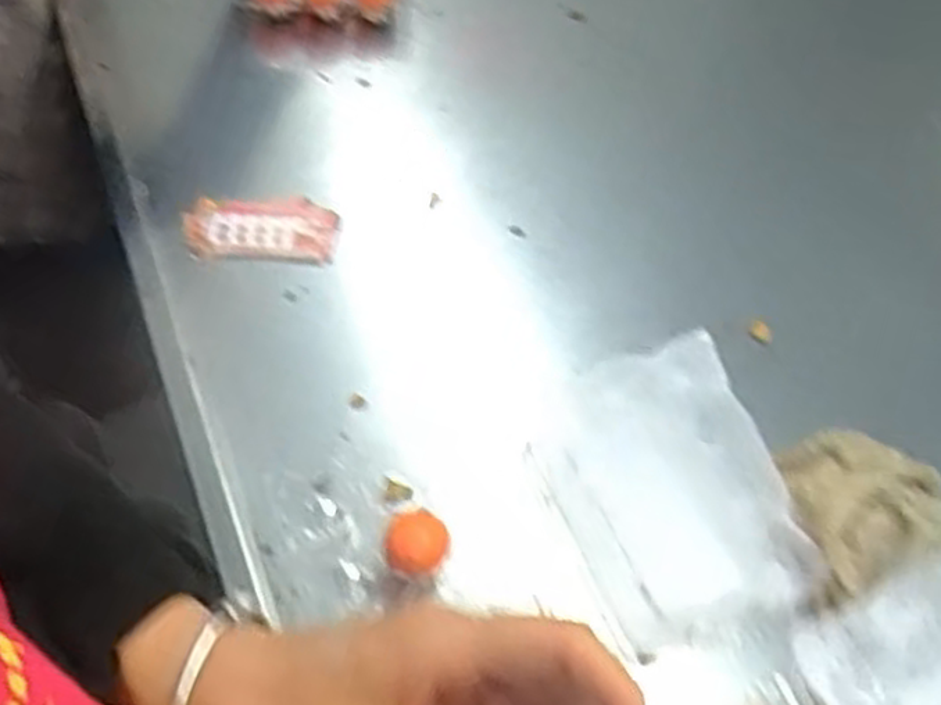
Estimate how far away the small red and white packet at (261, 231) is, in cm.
78.2
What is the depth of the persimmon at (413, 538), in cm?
61.3
